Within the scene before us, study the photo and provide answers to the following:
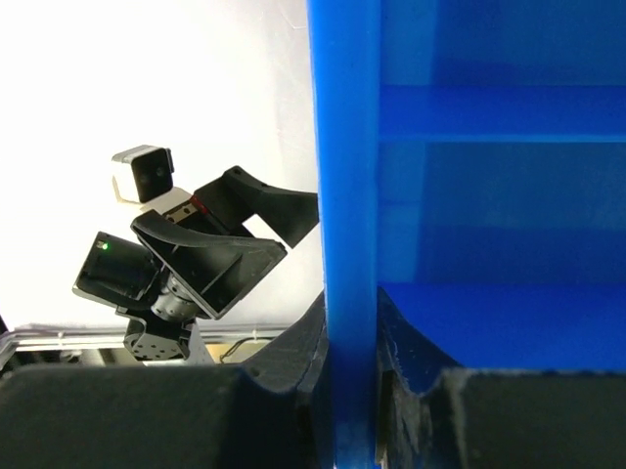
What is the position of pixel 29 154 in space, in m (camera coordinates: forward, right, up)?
(0.774, -0.481, 0.136)

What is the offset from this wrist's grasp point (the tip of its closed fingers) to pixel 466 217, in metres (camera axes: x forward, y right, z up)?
(0.041, 0.056, 0.028)

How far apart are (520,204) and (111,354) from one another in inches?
42.77

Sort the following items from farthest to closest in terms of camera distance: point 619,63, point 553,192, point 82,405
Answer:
point 553,192 > point 619,63 > point 82,405

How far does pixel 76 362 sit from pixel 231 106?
769mm

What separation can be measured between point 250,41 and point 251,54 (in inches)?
0.71

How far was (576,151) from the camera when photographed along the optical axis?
0.171 metres

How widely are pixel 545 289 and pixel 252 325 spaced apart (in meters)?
0.837

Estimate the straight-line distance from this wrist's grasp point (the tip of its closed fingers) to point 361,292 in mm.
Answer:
56

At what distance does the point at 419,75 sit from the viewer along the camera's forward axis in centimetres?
16.5

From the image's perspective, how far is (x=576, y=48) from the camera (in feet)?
0.501

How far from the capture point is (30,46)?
26.66 inches

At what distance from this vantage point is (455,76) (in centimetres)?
16.2

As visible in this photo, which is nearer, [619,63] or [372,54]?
[372,54]

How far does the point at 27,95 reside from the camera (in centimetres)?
71.8

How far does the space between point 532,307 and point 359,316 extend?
0.130 m

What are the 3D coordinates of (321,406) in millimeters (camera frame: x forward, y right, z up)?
(81, 2, -33)

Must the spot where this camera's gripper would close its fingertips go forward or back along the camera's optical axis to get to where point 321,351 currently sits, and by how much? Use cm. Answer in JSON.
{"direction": "back", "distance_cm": 5.9}

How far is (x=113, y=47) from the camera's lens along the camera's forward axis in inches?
26.31

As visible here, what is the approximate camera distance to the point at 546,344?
16.7cm

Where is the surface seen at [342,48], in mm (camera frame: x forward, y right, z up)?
(71, 5, 31)

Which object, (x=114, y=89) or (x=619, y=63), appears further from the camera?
(x=114, y=89)

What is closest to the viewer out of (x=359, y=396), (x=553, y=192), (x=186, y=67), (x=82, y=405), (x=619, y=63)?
(x=82, y=405)

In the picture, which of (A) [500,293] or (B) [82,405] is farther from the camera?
(A) [500,293]

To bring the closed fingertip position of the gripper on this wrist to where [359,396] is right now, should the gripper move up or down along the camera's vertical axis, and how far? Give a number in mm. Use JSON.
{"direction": "down", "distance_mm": 21}

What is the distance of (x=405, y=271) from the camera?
20.5 centimetres

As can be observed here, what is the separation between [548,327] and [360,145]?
0.482 feet
